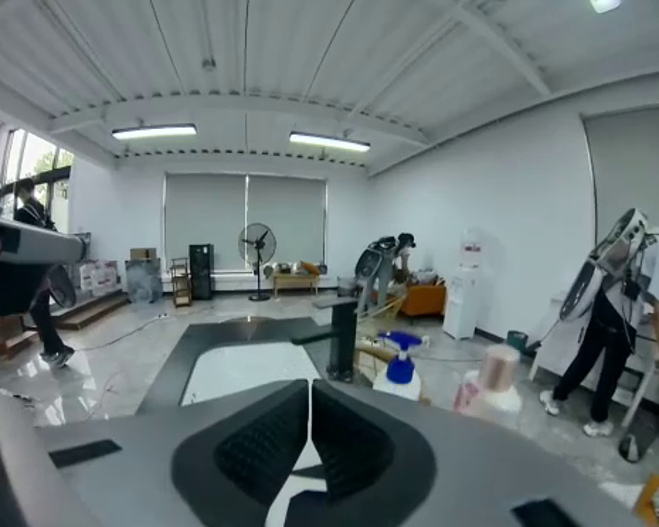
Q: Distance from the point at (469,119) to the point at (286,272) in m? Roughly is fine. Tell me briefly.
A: Straight line: 3.9 m.
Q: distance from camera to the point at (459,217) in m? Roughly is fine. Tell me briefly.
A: 2.7 m.
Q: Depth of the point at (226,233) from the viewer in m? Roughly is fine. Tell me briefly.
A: 3.9 m, roughly.
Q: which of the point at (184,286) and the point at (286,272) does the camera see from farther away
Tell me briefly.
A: The point at (286,272).
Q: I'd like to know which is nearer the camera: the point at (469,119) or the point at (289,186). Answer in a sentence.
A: It looks like the point at (469,119) is nearer.
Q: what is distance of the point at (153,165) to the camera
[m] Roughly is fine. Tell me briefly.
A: Maybe 3.2 m.
